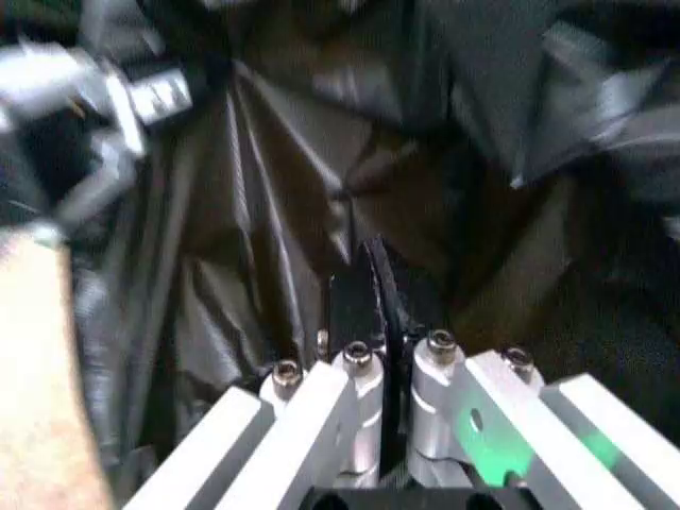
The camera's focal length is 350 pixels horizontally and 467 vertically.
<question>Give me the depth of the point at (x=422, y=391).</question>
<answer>I'd say 0.086 m.</answer>
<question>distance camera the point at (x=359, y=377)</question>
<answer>That's 0.083 m.</answer>
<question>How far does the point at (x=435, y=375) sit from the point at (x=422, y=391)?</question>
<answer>It comes to 0.005 m.</answer>
